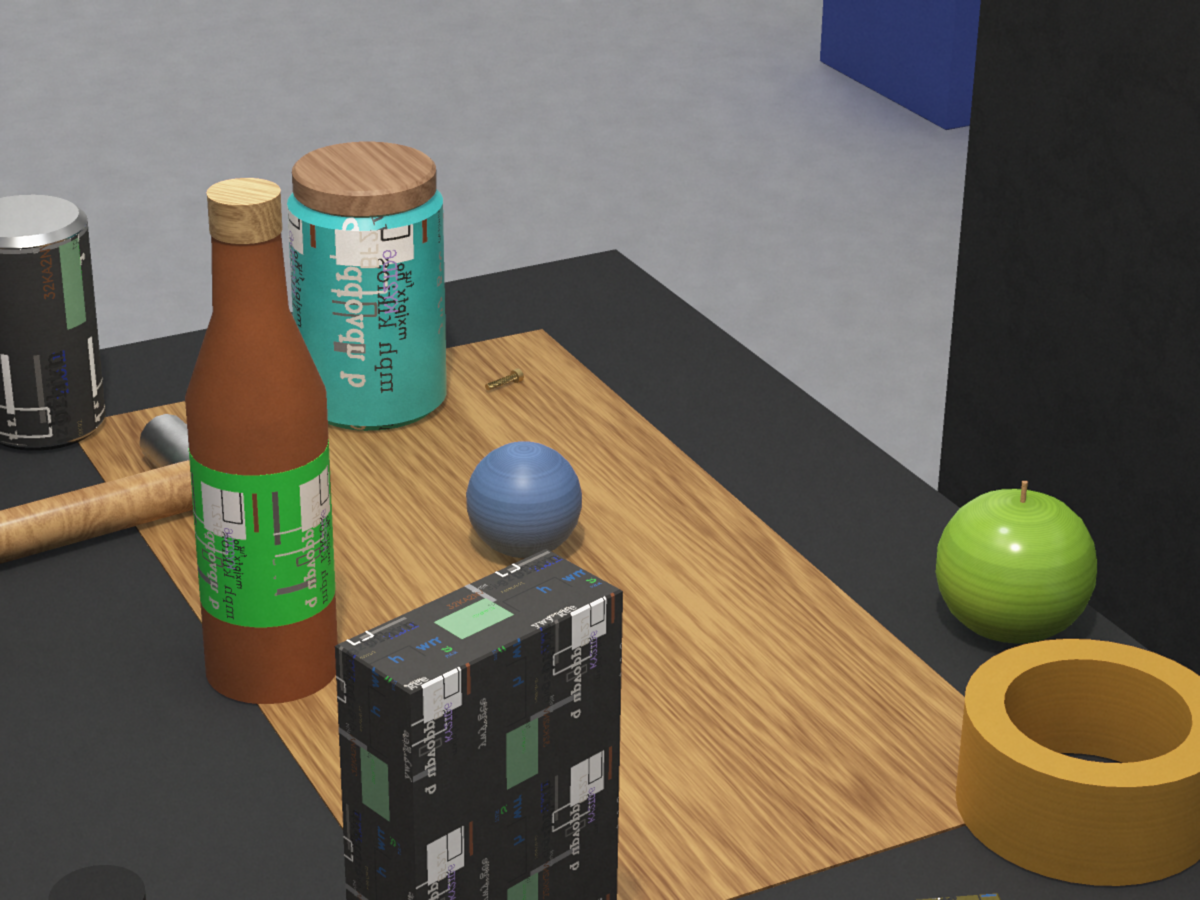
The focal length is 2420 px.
**distance from camera to pixel (992,631)? Give it in feet.**
3.6 ft

**How far does the hammer at (107,499) lie from the point of view of this shot? Give it in feet.**
3.9 ft

**The bolt at (513,377) is how far from the bottle at (259,467)? Give it in feet.**
1.2 ft

**Please tell me the depth of the bottle at (259,467) as seen from the camera. Give it in feet.**
3.3 ft

